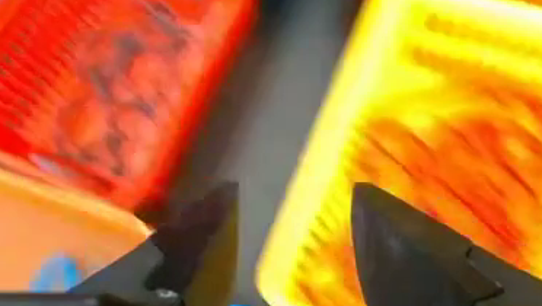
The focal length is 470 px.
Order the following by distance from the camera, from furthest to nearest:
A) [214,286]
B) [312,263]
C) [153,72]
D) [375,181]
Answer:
[153,72] → [375,181] → [312,263] → [214,286]

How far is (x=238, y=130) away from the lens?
0.258 meters

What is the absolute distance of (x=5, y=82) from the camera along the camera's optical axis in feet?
0.790

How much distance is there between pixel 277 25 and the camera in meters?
0.276

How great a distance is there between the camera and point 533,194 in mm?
224

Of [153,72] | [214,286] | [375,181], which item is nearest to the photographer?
[214,286]

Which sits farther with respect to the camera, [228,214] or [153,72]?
[153,72]

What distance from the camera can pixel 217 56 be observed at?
0.237 meters

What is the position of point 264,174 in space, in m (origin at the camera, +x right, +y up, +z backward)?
(-0.004, -0.011, -0.248)

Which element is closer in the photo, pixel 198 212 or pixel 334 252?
pixel 198 212

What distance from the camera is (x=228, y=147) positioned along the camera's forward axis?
25.5 centimetres

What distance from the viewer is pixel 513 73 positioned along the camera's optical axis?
229mm

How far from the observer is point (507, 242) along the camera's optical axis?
0.219 meters

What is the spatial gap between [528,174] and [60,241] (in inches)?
9.14

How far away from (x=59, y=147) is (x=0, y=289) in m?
0.077

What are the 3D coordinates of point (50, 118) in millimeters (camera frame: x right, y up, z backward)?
(-127, 20, -265)

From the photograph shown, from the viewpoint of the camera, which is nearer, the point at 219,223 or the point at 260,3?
the point at 219,223

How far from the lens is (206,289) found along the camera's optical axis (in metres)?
0.070

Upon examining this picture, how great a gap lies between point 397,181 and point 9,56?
0.209 metres

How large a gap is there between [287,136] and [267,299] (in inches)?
4.03

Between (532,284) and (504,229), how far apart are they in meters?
0.174

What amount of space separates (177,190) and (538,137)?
0.183 m

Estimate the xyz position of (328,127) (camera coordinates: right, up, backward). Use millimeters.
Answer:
(23, 11, -191)
